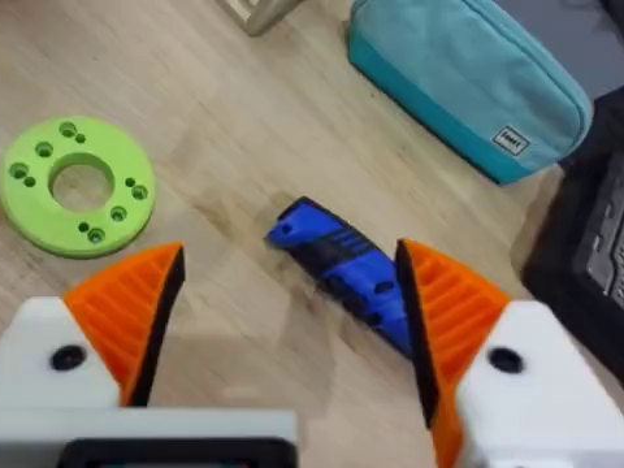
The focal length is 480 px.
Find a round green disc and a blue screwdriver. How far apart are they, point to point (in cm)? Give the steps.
Round green disc: pixel (79, 185), depth ≈ 30.5 cm
Blue screwdriver: pixel (343, 265), depth ≈ 33.5 cm
Gap across the image ≈ 18.2 cm
Depth gap = 33.5 - 30.5 = 3.0 cm
Distance = √(gap across the image² + depth gap²) = √(18.2² + 3.0²) = 18.4 cm
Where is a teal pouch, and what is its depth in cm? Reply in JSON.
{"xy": [467, 78], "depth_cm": 39.6}
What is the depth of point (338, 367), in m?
0.356
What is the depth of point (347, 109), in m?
0.410
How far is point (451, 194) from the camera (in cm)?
43.8
